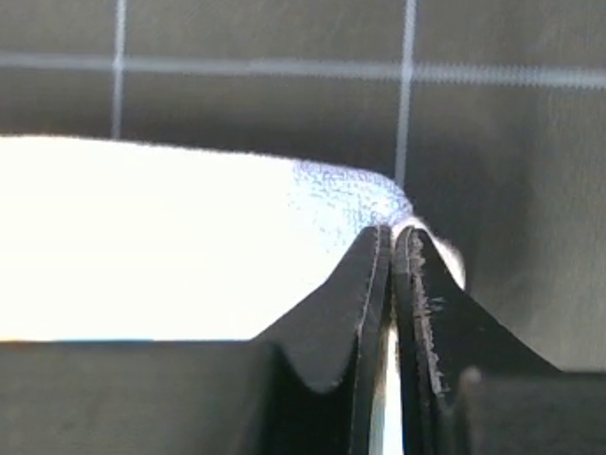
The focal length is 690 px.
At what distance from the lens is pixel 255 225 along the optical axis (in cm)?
20.7

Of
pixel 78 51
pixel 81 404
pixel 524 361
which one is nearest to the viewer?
pixel 81 404

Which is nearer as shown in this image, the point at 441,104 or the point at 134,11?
the point at 441,104

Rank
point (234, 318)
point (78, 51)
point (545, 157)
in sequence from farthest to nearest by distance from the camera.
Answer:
point (78, 51), point (234, 318), point (545, 157)

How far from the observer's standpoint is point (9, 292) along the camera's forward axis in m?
0.25

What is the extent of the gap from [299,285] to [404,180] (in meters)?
0.05

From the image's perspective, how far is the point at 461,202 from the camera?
0.671ft

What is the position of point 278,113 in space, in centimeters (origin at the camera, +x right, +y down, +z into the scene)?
(-0.8, -3.8, 22.8)

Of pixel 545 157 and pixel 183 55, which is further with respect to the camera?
pixel 183 55

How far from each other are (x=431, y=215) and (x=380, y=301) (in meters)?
0.10

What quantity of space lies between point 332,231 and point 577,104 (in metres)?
0.08

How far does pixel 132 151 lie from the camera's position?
21.6 cm

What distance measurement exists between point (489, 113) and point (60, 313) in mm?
156

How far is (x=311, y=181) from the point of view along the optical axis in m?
0.20

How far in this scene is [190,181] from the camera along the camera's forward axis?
8.36 inches

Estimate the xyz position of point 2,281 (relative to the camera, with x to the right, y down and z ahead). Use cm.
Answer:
(-10.1, 1.8, 25.4)

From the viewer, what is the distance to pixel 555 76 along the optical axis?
187 millimetres

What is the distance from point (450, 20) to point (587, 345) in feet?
0.34

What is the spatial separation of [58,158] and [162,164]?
3.8 centimetres

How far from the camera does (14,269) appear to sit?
25.1 cm

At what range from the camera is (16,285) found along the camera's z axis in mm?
252

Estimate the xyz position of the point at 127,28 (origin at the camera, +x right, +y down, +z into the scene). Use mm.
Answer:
(-62, -71, 251)

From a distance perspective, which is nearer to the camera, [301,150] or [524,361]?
[524,361]
